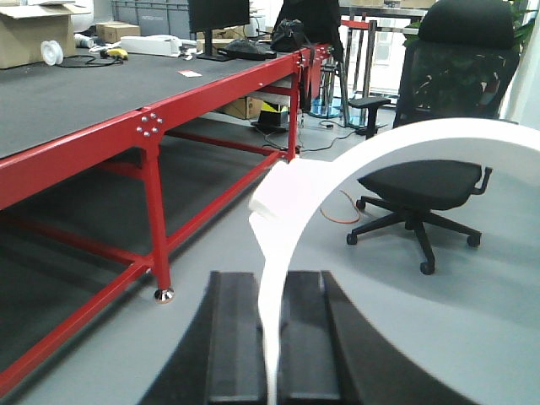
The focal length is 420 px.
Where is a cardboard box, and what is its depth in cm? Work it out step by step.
Location: (115, 31)
Opposite edges: (103, 34), (140, 31)
Size in the image = sqrt((140 - 103)^2 + (34 - 31)^2) = 37 px
True size ≈ 20.6 cm
Depth = focal length * true size / size in the image = 420 * 20.6 / 37 = 233.8 cm
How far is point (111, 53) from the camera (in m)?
2.034
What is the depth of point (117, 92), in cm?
146.5
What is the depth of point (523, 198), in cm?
244.7
